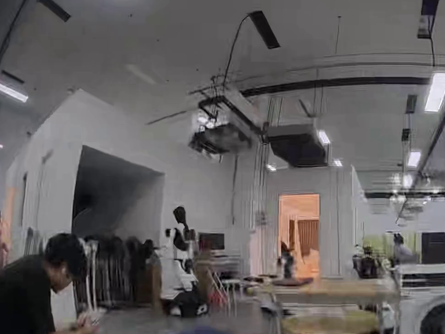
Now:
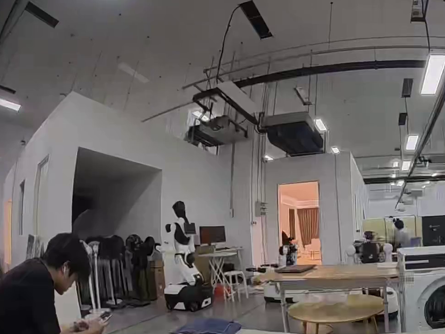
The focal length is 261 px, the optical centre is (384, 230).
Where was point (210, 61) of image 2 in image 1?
[218, 69]
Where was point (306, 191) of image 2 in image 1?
[307, 202]
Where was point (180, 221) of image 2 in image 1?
[180, 226]
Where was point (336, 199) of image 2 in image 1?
[336, 212]
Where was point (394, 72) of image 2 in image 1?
[399, 88]
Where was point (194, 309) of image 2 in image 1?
[190, 315]
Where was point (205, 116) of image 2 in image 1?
[210, 123]
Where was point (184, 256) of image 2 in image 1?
[183, 262]
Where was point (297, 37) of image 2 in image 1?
[304, 49]
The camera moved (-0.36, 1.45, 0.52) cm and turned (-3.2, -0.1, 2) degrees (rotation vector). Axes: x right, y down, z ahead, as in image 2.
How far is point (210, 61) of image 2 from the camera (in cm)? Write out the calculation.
Match in image 1: (218, 69)
Lens distortion: too large to triangulate
Depth by eye ≈ 450.4 cm
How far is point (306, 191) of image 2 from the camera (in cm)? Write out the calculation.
Match in image 1: (307, 202)
Lens distortion: small
With the camera's turn undone = (307, 202) rotated by (3.2, 0.1, -2) degrees = (306, 190)
Shift in y = 190 − 191 = -1 px, too small to triangulate
Depth by eye ≈ 676.6 cm
